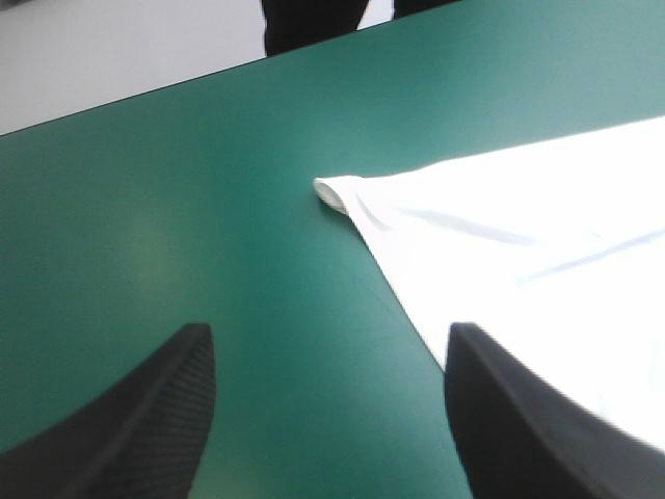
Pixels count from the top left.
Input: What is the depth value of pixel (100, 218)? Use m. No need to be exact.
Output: 0.50 m.
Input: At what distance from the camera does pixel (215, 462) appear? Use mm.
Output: It's 395 mm away.
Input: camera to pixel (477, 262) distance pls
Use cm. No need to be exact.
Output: Around 42 cm.
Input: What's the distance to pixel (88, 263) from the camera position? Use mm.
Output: Depth: 480 mm.
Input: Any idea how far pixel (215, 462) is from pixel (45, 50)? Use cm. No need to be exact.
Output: Looks like 198 cm.
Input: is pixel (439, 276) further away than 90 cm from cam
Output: nope
